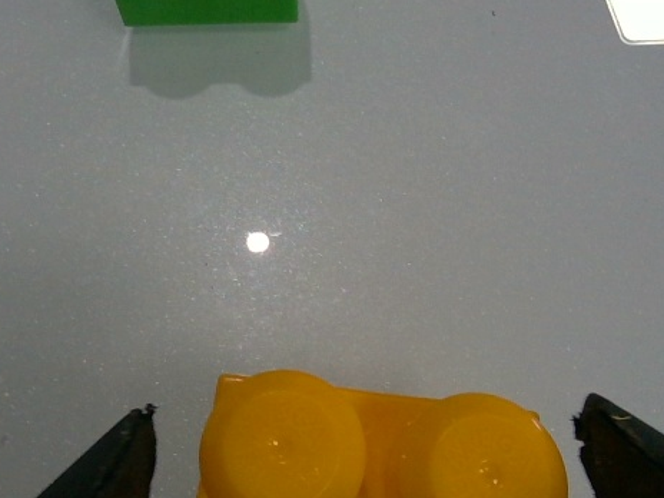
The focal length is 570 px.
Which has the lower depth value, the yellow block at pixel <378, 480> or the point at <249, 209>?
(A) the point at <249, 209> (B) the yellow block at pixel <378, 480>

B

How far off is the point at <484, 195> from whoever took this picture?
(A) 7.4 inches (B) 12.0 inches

A

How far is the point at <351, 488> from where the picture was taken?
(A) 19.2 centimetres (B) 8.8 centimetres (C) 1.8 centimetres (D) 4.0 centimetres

B

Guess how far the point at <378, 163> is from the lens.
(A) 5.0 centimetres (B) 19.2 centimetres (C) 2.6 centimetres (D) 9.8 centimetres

B

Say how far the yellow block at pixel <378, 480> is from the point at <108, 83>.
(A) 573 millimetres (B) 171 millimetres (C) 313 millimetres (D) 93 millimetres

B

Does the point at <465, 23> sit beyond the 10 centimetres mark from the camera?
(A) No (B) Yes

B

